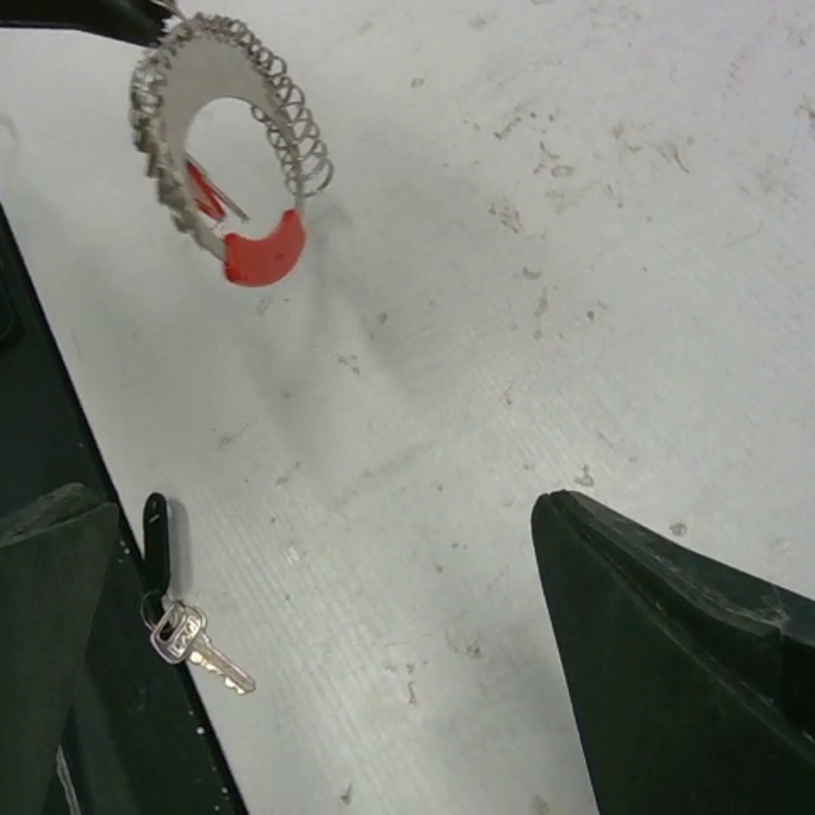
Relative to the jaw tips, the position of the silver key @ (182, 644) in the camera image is lower.
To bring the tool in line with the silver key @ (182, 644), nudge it left.
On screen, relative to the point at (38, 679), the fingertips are higher.
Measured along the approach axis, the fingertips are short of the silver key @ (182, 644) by 4cm.
